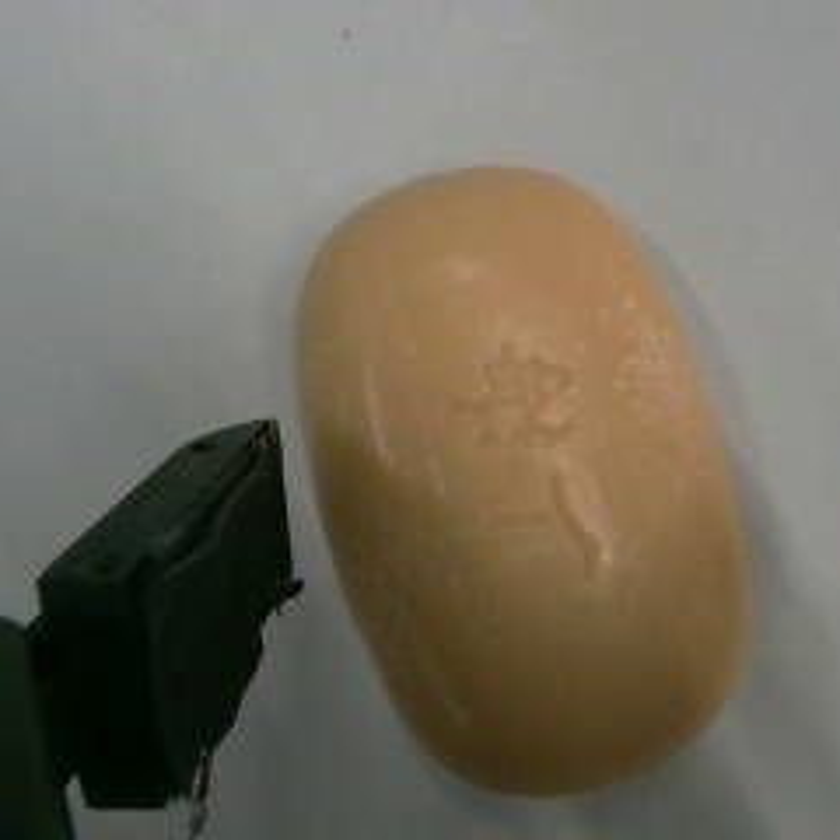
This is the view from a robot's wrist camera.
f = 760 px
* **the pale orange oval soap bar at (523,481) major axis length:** 8.9 cm.
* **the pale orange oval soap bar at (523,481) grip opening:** 5.6 cm.
